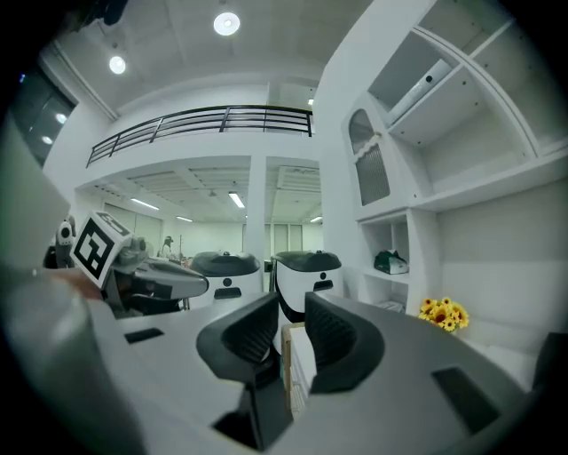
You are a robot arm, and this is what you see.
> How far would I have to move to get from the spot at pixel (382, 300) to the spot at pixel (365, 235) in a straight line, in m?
Roughly 0.394 m.
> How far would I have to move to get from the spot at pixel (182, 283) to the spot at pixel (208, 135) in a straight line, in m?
Roughly 2.315 m.
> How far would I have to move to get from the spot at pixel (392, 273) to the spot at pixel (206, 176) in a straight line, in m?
Roughly 2.988 m.
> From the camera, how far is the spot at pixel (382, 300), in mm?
597 mm.
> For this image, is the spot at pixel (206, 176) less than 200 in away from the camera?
yes
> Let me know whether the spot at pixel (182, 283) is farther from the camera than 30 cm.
no
